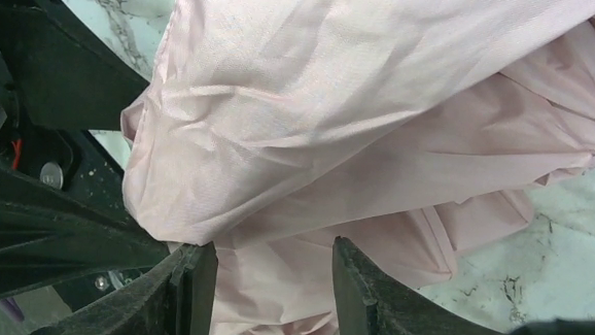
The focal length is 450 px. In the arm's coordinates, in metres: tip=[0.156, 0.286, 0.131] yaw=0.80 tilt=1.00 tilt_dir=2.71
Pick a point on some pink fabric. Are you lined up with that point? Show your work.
Pink fabric: at (395, 79)
Spot straight below the gripper: (289, 244)
Gap right in the image ~ 0.049 m
Gap up in the image ~ 0.043 m
Image right, in the arm's axes = (cos(yaw), sin(yaw)) = (cos(0.80), sin(0.80)) = (0.697, 0.717)
Image up, in the arm's axes = (-sin(yaw), cos(yaw)) = (-0.717, 0.697)
Move = gap right * image right + gap up * image up = 0.049 * (0.697, 0.717) + 0.043 * (-0.717, 0.697) = (0.003, 0.065) m
New position = tip + move = (0.156, 0.286) + (0.003, 0.065) = (0.159, 0.351) m
Distance to move = sqrt(0.003**2 + 0.065**2) = 0.065 m
Lined up (within 0.02 m)? 0.065 >= 0.02, so no
